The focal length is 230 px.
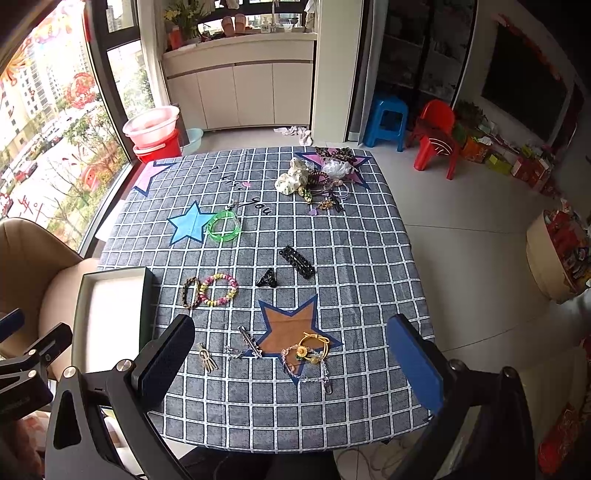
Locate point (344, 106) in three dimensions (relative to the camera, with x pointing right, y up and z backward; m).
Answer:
(0.407, 1.077, -1.392)

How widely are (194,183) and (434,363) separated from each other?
647 mm

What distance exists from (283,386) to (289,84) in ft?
5.934

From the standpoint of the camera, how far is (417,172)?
1512mm

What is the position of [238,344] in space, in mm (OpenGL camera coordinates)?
(-89, -160, -362)

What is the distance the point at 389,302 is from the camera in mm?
405

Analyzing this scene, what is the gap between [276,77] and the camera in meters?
1.313

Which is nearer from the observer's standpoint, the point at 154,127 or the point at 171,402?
the point at 171,402

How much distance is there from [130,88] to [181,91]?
17.45 inches

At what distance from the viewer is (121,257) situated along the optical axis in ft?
1.471

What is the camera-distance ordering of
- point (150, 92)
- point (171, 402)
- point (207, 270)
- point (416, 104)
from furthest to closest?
point (416, 104)
point (150, 92)
point (207, 270)
point (171, 402)

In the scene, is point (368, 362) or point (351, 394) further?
point (368, 362)

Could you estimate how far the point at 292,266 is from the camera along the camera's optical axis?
44.5 centimetres

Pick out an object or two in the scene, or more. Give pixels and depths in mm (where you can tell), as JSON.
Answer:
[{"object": "green bangle", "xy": [224, 226]}, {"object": "black barrette", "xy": [296, 261], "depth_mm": 447}, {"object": "checked tablecloth", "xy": [351, 266], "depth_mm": 446}, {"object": "pastel bead bracelet", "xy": [219, 290]}, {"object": "gold hair clip", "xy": [207, 358], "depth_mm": 342}, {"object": "brown braided bracelet", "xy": [189, 292]}]

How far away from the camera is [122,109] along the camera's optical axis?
1000mm

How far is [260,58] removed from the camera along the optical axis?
1172mm

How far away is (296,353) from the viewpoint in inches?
13.95

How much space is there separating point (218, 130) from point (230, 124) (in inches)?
5.13
